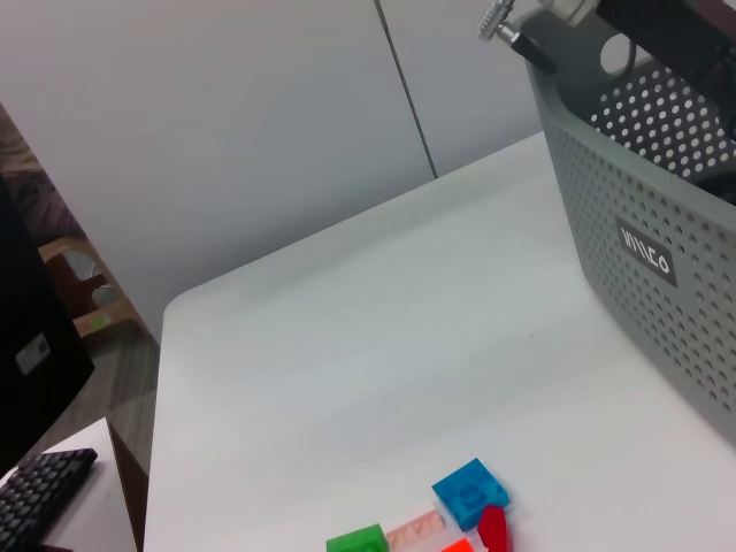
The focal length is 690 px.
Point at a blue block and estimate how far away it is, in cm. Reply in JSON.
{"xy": [468, 489], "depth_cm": 38.8}
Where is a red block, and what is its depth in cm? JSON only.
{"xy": [495, 531], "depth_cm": 35.5}
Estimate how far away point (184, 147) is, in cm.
76.8
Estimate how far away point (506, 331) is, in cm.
50.6
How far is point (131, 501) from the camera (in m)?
0.866
